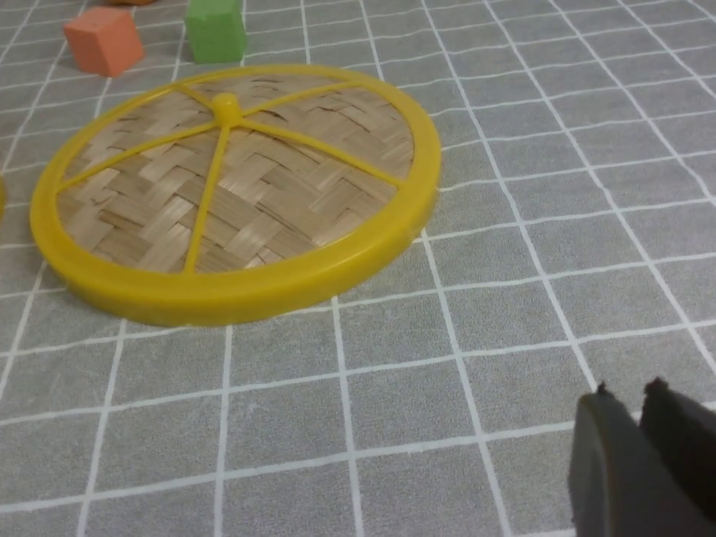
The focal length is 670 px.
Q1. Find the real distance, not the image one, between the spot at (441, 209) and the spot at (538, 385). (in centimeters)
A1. Close to 12.3 cm.

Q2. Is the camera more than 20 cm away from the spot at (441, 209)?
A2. yep

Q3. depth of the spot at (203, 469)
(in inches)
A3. 10.2 in, roughly.

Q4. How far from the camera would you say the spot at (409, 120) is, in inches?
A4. 15.7 in, roughly.

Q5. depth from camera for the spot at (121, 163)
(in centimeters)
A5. It's about 37.4 cm away.

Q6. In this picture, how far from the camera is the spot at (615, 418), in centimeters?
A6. It's about 9.8 cm away.

